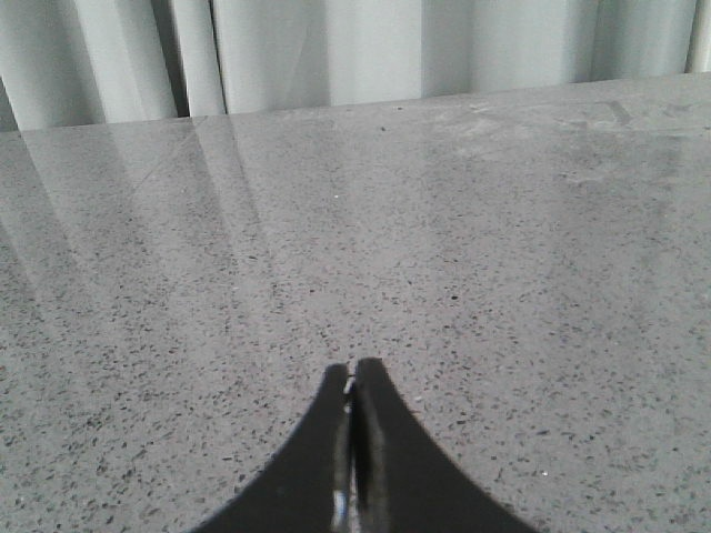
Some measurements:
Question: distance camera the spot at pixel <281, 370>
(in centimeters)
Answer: 24 cm

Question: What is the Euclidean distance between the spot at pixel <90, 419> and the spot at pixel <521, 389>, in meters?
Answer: 0.17 m

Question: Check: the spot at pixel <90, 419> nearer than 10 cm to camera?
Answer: nope

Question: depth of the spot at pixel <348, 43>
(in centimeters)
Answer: 61 cm

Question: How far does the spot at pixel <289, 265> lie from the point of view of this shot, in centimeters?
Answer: 32 cm

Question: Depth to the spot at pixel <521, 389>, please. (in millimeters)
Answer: 214 mm

